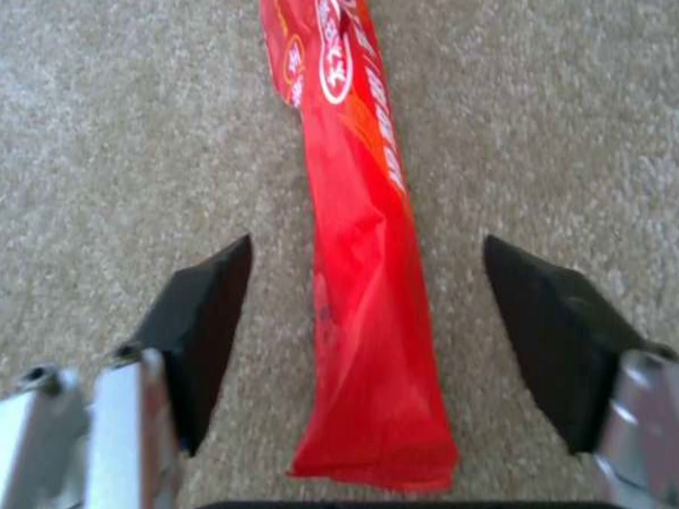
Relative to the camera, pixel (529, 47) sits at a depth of 159 mm.
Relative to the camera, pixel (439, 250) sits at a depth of 137 mm.
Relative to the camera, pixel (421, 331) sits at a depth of 113 mm.
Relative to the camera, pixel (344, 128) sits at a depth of 126 mm.
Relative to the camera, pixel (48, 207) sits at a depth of 177 mm.
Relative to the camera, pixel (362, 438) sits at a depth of 105 mm.
